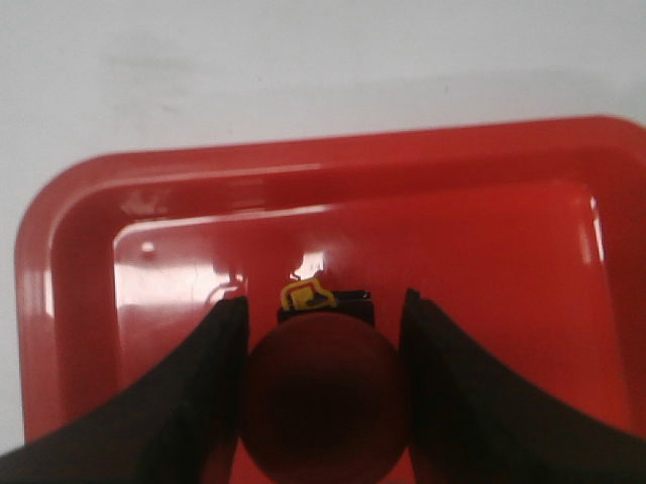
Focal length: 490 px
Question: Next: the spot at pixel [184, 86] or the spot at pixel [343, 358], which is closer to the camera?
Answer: spot at pixel [343, 358]

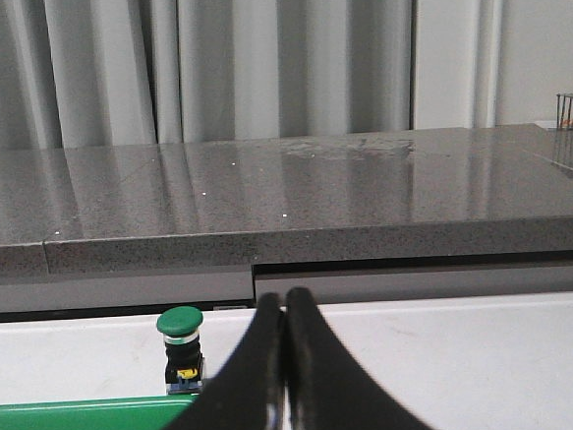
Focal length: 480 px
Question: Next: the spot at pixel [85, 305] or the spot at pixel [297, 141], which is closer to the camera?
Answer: spot at pixel [85, 305]

